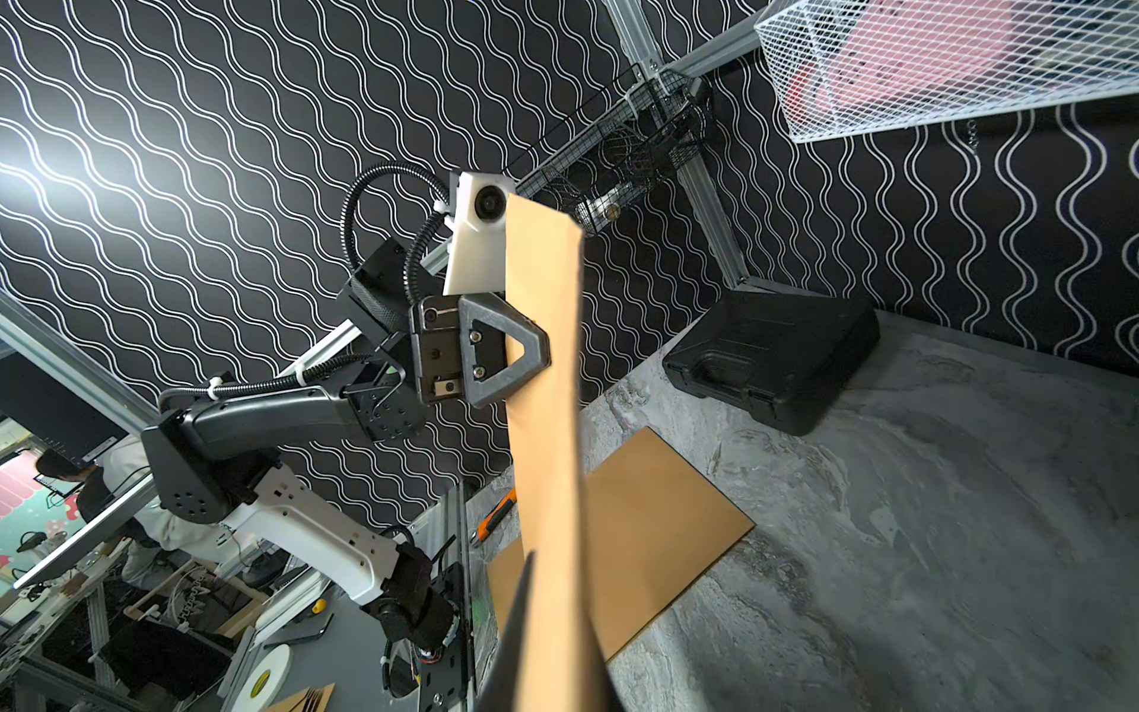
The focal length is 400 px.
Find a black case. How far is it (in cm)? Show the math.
Pixel: (773, 352)
Edges: (703, 316), (850, 375)
Size in the image = √((850 − 703)² + (375 − 316)²) = 158 px
Real size ≈ 22.7 cm
Distance from the camera = focal length × real size / size in the image = 400 × 22.7 / 158 = 57.5 cm
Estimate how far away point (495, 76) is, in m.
0.664
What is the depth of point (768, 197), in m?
0.682
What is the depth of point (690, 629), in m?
0.416
